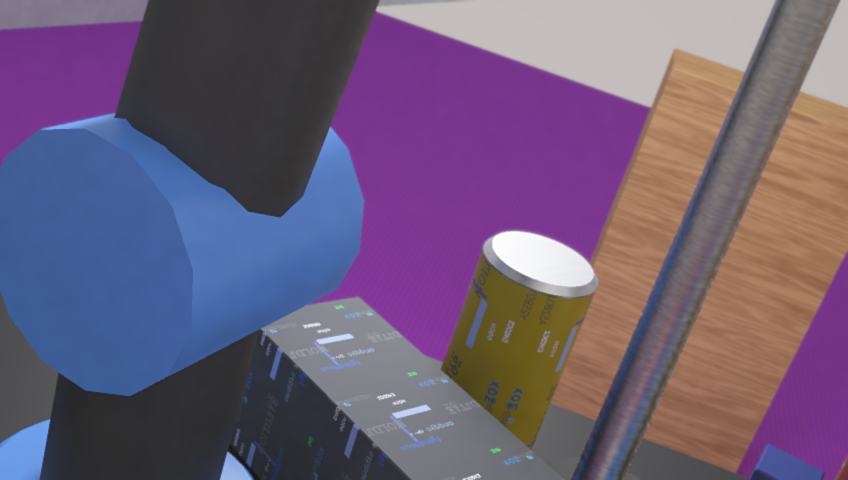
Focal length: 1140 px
- If I'm looking through this camera, how far away is the surface at column 344, row 293 in metres? Answer in JSON.
- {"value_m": 2.69}
- So how far away from us is the can seen at column 519, row 328 in this picture in metres? Answer in JSON.
- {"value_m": 0.61}
- Work out how far the can seen at column 519, row 328 is from the surface at column 334, row 376. In metres, please. Answer in JSON.
- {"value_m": 0.11}
- Any idea how far the surface at column 344, row 293 is from the surface at column 400, row 139 in metres? Answer in JSON.
- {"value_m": 1.11}
- The surface at column 123, row 295: more than 0.8 meters from the lens or not? Answer in JSON.
- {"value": false}
- Estimate the distance that separates the surface at column 782, row 223 and the surface at column 380, row 306. In metres, please. Answer in JSON.
- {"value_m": 0.94}
